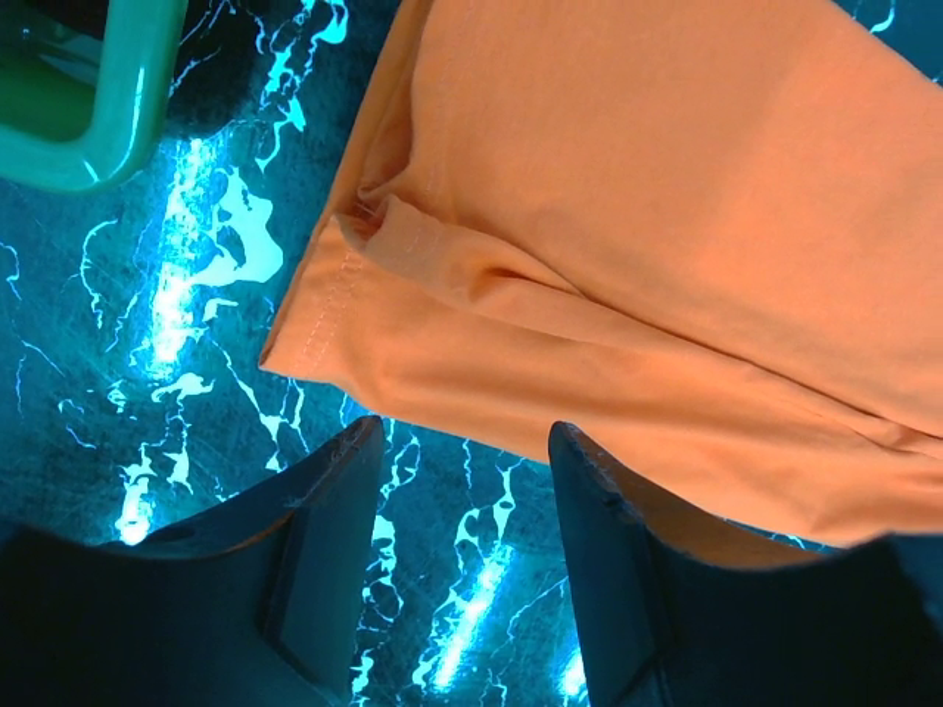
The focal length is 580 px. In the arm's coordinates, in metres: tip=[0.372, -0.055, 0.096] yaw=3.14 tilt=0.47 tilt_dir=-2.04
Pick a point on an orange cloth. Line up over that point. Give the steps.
Orange cloth: pixel (643, 221)
Where the gripper would land: (422, 321)
Offset right in the image: about 0.087 m
Offset up in the image: about 0.035 m
Image right, in the arm's axes = (cos(yaw), sin(yaw)) = (cos(3.14), sin(3.14)) = (-1.000, 0.002)
Image up, in the arm's axes = (-sin(yaw), cos(yaw)) = (-0.002, -1.000)
Move = offset right * image right + offset up * image up = 0.087 * (-1.000, 0.002) + 0.035 * (-0.002, -1.000) = (-0.087, -0.035) m
Goal = tip + move = (0.372, -0.055) + (-0.087, -0.035) = (0.285, -0.090) m
Distance to move = sqrt((-0.087)^2 + (-0.035)^2) = 0.094 m
Lined up already (within 0.02 m)? 0.094 >= 0.02, so no
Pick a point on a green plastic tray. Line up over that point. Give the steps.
Green plastic tray: pixel (77, 133)
Where the gripper would land: (422, 321)
Offset right in the image: about -0.084 m
Offset up in the image: about 0.072 m
Image right, in the arm's axes = (cos(yaw), sin(yaw)) = (cos(3.14), sin(3.14)) = (-1.000, 0.002)
Image up, in the arm's axes = (-sin(yaw), cos(yaw)) = (-0.002, -1.000)
Move = offset right * image right + offset up * image up = -0.084 * (-1.000, 0.002) + 0.072 * (-0.002, -1.000) = (0.084, -0.072) m
Goal = tip + move = (0.372, -0.055) + (0.084, -0.072) = (0.456, -0.127) m
Distance to move = sqrt(0.084^2 + (-0.072)^2) = 0.111 m
Lined up already (within 0.02 m)? 0.111 >= 0.02, so no
